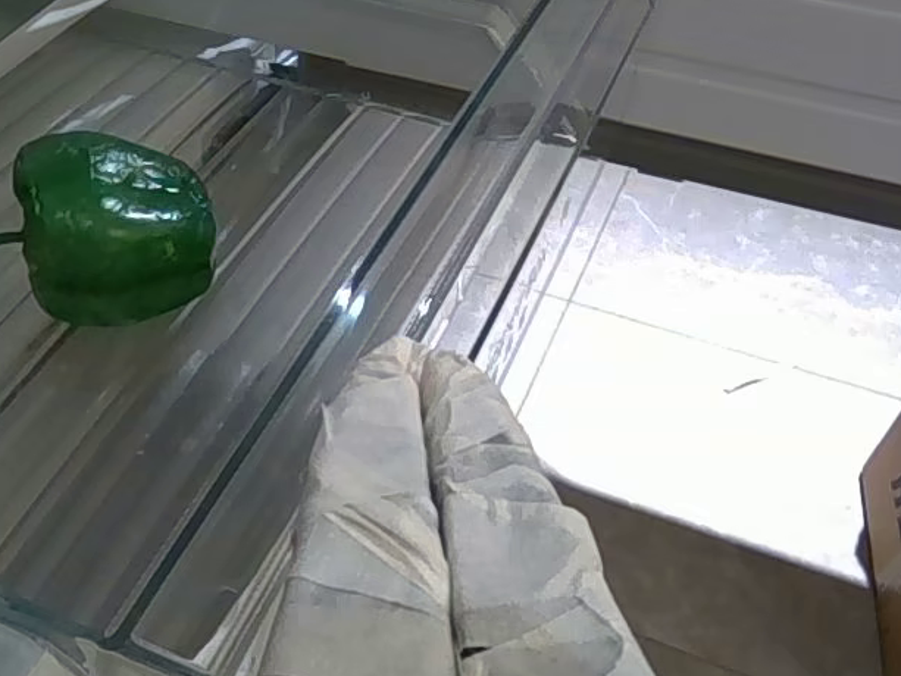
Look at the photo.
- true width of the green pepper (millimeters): 82
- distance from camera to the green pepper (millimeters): 391
